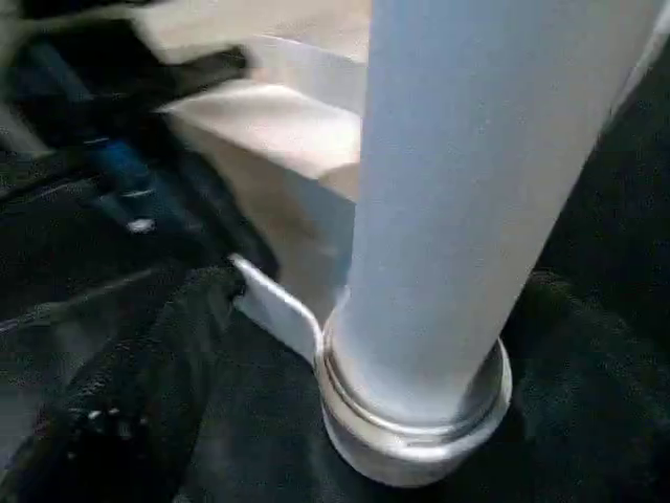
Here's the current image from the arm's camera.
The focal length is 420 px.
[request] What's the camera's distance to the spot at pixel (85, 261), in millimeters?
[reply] It's 202mm away.
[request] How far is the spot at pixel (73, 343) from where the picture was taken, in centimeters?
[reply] 16.8cm, roughly.
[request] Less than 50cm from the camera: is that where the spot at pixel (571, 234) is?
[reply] Yes
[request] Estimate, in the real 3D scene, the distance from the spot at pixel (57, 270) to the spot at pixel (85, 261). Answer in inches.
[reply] Straight line: 0.5in.
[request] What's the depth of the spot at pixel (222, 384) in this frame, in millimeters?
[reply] Approximately 157mm.
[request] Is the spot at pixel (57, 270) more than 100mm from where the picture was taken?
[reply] Yes
